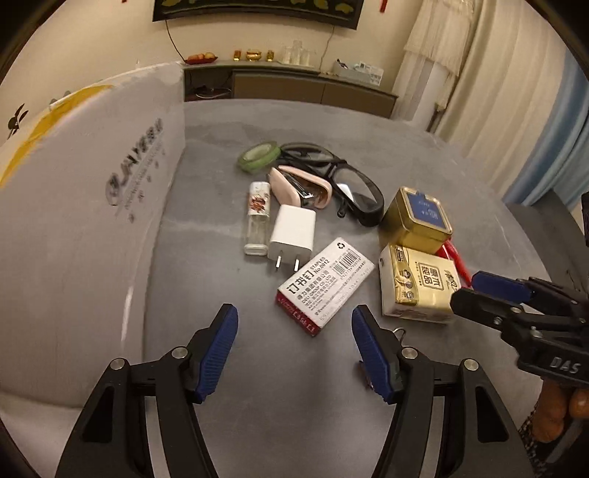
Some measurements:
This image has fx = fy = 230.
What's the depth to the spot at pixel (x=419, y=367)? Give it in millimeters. approximately 64 mm
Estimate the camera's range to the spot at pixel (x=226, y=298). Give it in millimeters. approximately 147 mm
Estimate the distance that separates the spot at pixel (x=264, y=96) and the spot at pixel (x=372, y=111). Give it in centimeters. approximately 79.1 cm
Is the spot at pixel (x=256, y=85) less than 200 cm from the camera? yes
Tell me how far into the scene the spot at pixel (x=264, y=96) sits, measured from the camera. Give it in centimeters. approximately 116.9 cm
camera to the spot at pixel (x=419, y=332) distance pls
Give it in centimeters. approximately 15.1 cm
